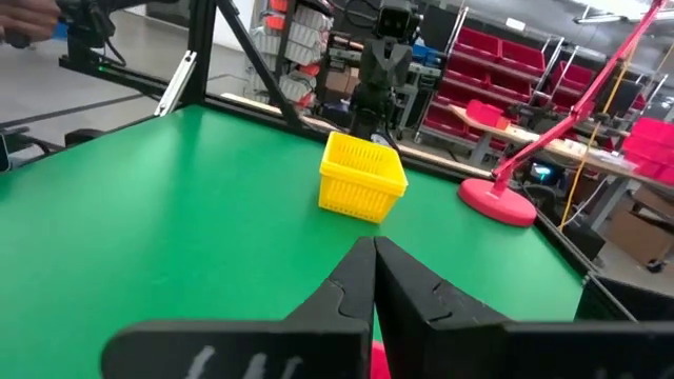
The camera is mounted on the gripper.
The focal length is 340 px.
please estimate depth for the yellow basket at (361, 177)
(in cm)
42 cm.
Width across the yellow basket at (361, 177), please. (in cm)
11 cm.
